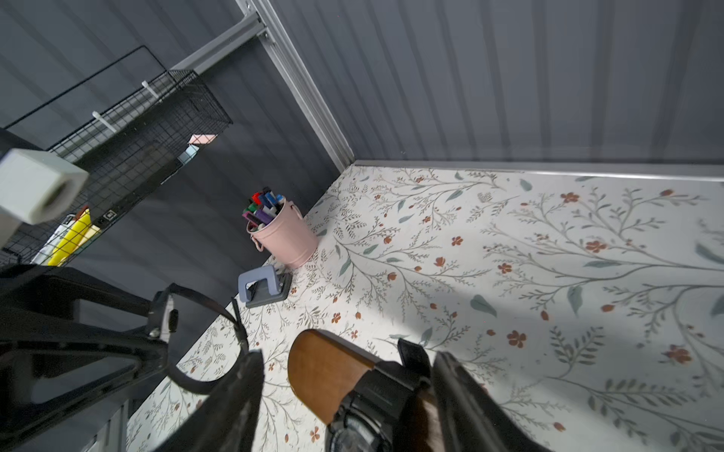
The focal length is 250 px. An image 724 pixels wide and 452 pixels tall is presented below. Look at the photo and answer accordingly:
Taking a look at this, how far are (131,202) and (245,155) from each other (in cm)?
27.7

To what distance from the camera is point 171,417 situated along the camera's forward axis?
1.414 feet

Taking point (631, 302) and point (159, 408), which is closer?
point (631, 302)

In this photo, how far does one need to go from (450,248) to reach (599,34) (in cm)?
27.6

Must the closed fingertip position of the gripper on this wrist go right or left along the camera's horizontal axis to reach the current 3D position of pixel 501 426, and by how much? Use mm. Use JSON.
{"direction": "right", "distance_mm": 36}

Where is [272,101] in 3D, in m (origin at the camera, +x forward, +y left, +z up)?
(0.628, 0.194, 0.277)

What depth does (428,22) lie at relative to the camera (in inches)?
14.64

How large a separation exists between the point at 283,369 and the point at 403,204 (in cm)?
33.1

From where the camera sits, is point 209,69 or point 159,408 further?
point 209,69

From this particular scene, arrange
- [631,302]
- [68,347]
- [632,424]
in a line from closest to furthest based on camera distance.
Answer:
[68,347]
[632,424]
[631,302]

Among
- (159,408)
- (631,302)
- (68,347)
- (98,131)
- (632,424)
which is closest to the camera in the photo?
(68,347)

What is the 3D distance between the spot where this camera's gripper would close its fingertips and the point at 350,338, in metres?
0.284

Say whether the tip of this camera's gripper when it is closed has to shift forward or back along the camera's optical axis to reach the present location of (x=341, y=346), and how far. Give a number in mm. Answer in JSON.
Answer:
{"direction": "forward", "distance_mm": 82}

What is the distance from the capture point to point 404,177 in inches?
21.46

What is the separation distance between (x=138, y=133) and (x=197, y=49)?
0.198 metres

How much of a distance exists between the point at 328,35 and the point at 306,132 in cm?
23.7

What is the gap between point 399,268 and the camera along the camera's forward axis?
0.395 metres

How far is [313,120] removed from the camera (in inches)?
27.27

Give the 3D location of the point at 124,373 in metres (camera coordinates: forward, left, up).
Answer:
(0.138, 0.123, -0.077)

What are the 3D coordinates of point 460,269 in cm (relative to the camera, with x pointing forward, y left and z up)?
(34.5, -15.0, -6.0)

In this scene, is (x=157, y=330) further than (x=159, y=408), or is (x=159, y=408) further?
(x=159, y=408)

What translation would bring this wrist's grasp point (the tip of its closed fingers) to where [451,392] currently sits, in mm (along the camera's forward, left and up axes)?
(-16, -31, 1)

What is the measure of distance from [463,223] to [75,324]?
41.0 cm

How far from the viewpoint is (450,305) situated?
0.319 m

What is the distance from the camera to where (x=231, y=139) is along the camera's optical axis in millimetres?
584

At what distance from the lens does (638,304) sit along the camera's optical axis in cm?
23.4

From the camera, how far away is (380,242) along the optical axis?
0.452 m
